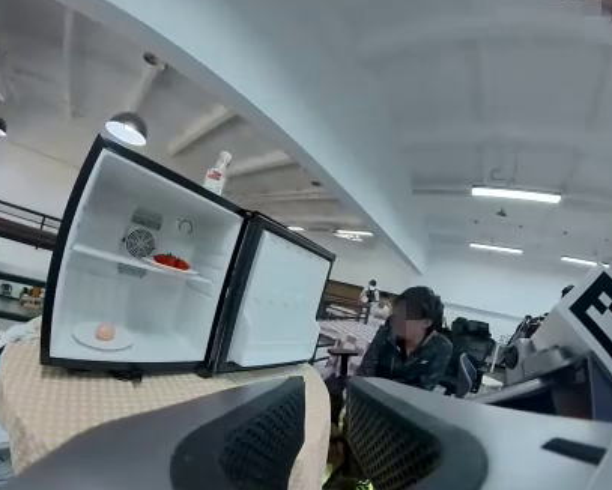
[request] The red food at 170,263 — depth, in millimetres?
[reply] It's roughly 549 millimetres from the lens.
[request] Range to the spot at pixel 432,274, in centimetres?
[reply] I'd estimate 591.0 centimetres.
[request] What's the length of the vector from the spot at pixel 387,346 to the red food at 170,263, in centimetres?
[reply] I'd say 101.8 centimetres.
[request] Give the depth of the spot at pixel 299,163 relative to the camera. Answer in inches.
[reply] 85.6 inches from the camera.
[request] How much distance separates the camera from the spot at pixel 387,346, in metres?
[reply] Approximately 1.035 metres.
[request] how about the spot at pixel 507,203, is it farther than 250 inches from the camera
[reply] no
